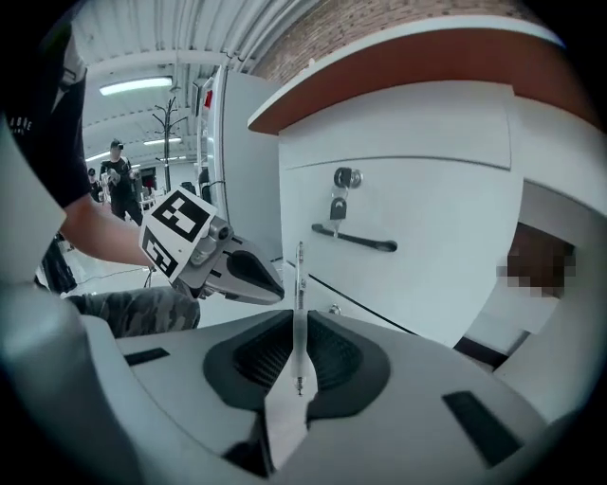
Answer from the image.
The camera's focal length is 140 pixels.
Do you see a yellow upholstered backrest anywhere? no
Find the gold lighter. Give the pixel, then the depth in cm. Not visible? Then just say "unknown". unknown
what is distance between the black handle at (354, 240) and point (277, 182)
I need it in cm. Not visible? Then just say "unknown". 108.7 centimetres
